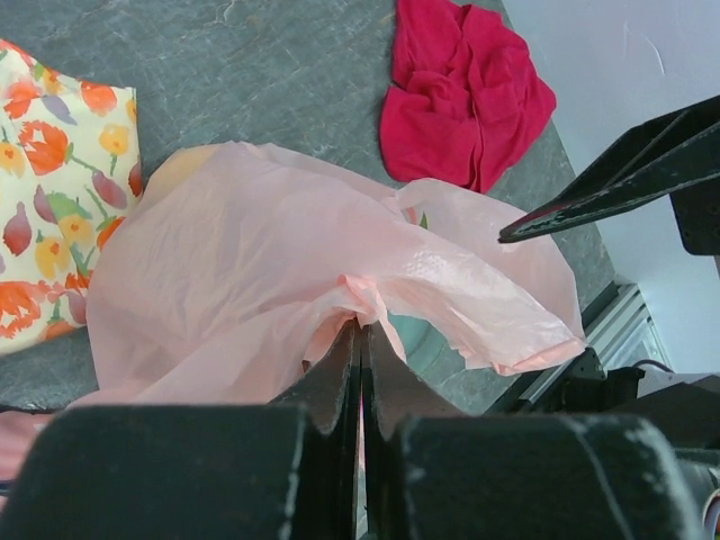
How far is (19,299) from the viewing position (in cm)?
33.3

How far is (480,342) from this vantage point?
0.165 meters

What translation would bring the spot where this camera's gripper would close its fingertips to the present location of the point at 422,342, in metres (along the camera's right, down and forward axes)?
(0.070, 0.068, 0.392)

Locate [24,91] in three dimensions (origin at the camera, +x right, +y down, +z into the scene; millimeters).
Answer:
(-269, -141, 342)

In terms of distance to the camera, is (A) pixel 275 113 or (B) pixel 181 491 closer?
(B) pixel 181 491

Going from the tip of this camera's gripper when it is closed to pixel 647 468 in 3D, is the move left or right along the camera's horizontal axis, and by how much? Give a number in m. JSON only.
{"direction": "right", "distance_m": 0.022}

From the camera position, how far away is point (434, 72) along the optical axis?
0.588 meters

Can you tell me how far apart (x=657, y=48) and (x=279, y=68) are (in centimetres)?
56.7

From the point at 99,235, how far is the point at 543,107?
0.670m

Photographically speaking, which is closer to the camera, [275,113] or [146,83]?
[146,83]

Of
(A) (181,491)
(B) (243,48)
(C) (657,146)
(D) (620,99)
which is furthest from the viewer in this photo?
(D) (620,99)

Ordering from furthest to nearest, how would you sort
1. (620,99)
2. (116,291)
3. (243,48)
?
(620,99) → (243,48) → (116,291)

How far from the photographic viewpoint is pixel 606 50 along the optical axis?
2.305 ft

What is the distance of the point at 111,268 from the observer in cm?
34.2

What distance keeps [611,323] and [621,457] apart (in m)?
0.862

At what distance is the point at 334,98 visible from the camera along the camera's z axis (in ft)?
1.771

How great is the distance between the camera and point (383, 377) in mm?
94

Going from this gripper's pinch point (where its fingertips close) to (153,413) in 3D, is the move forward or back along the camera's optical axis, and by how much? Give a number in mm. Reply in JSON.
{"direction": "back", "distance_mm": 116}

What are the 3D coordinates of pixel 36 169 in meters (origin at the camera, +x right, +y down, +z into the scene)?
(-0.258, -0.080, 0.341)

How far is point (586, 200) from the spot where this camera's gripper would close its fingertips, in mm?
90

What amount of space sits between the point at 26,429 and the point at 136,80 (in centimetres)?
32.0

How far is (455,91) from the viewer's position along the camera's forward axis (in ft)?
2.040

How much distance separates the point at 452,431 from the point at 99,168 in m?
0.414

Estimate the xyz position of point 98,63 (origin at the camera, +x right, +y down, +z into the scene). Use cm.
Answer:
(-25.0, -19.4, 40.7)

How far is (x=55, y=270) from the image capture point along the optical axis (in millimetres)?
345

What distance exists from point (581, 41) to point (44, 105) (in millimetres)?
762

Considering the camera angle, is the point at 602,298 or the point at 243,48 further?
the point at 602,298
